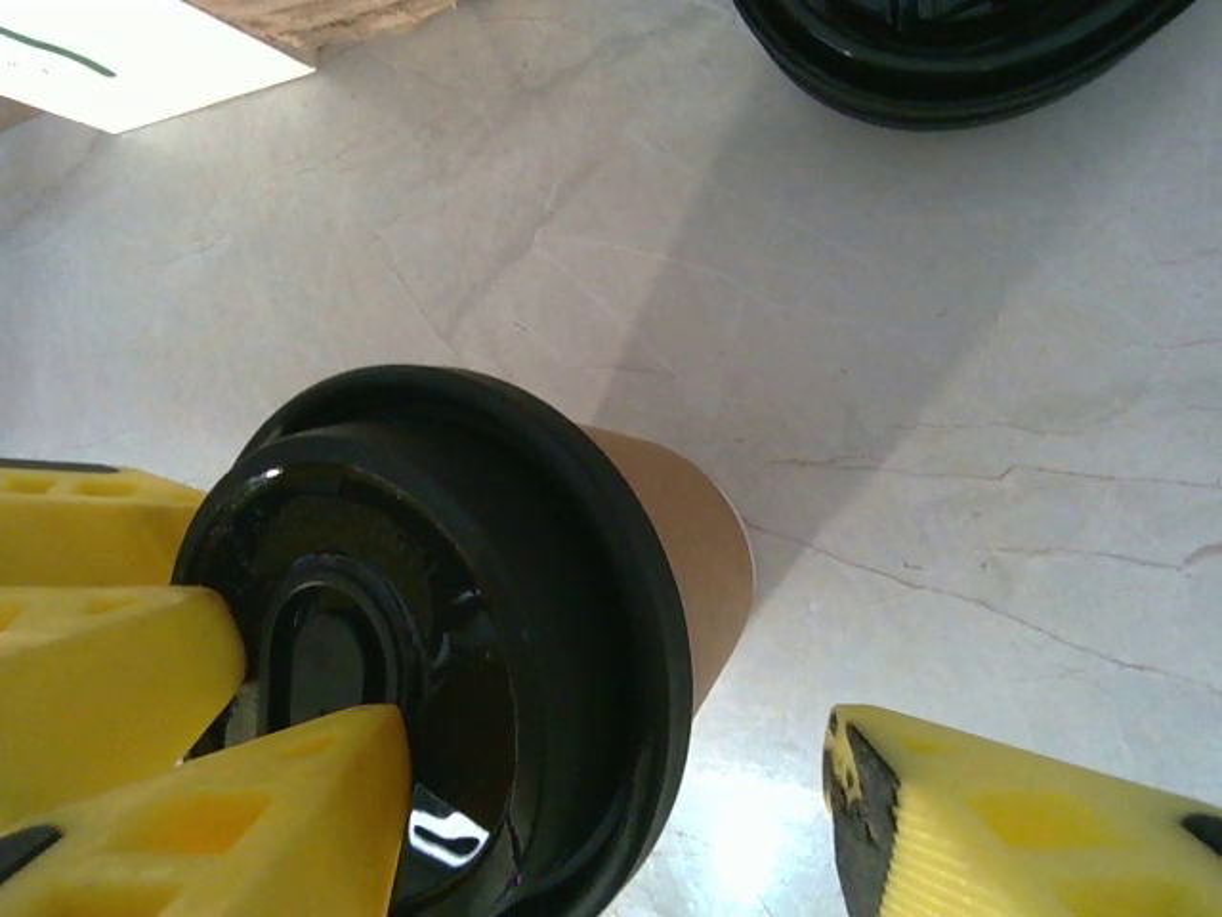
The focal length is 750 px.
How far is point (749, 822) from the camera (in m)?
0.183
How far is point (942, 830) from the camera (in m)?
0.062
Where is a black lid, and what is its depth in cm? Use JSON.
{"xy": [417, 543], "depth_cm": 9.2}
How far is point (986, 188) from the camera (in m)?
0.154
